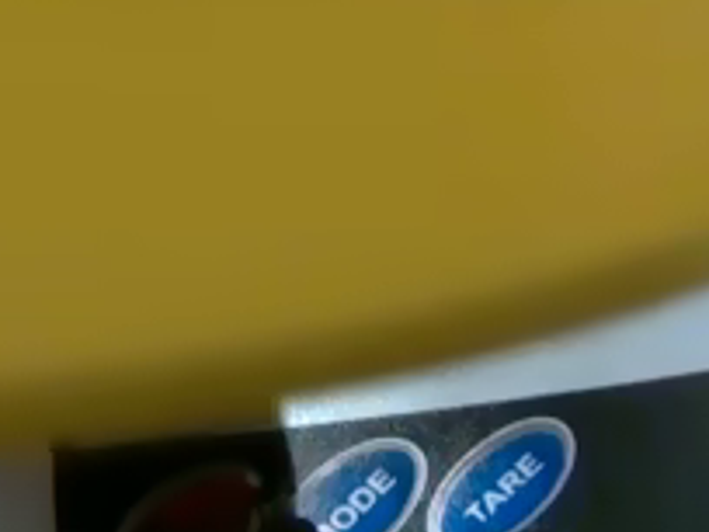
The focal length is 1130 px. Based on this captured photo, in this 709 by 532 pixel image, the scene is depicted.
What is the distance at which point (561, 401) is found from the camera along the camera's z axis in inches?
4.05

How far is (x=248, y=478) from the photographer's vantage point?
0.094 meters

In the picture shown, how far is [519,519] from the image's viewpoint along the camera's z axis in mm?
107

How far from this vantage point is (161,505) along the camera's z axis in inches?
3.62

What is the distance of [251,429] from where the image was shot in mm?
93

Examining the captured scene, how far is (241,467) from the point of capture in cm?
9.4
